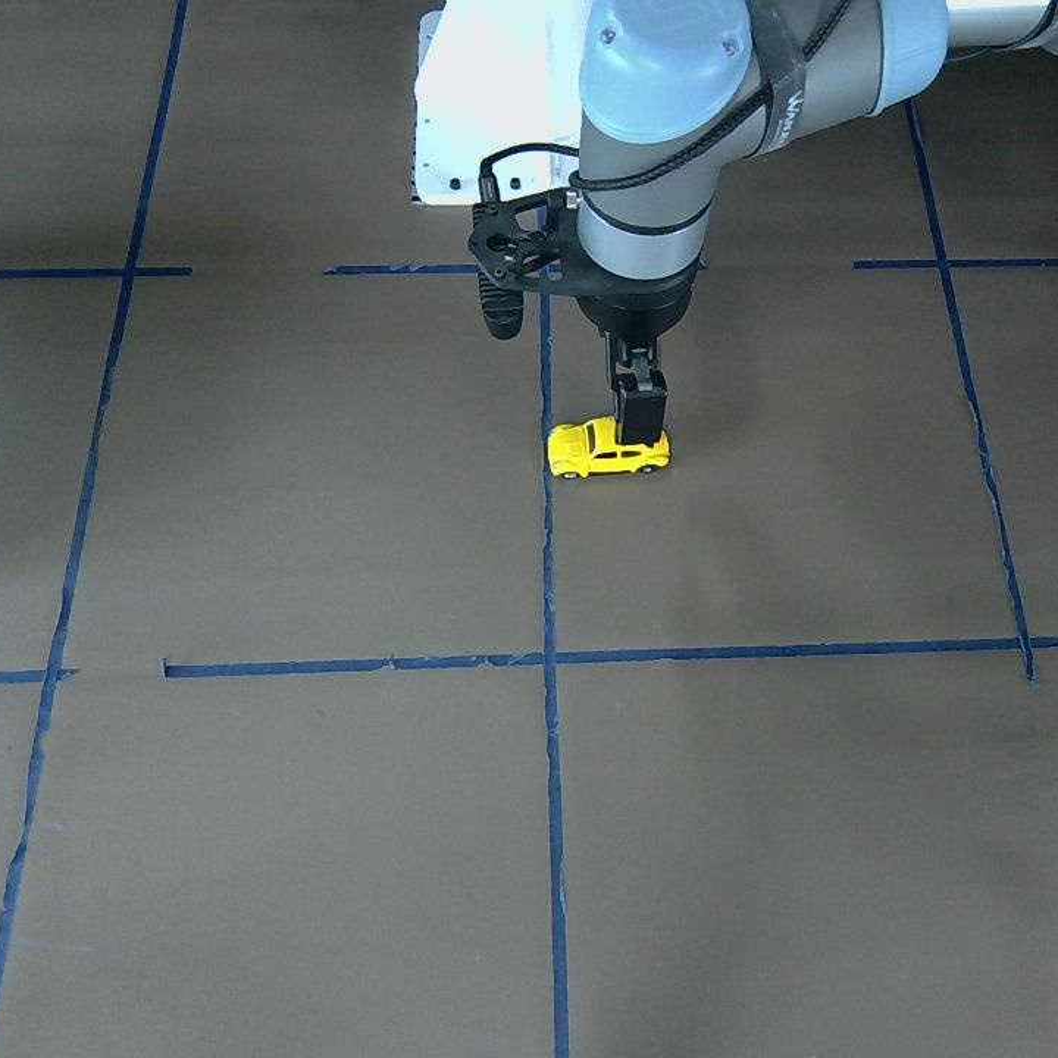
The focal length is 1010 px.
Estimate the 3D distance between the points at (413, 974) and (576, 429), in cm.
45.4
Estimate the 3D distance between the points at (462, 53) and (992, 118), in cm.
57.4
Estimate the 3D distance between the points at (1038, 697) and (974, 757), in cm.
8.0
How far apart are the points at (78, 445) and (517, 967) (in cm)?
58.5
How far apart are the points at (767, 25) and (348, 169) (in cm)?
66.3
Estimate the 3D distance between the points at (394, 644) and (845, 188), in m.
0.66
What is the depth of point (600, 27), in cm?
45.4
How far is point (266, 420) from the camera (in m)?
0.92
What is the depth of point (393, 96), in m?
1.08
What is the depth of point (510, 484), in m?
0.90
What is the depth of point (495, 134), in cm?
103.9
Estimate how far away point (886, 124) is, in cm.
109.2
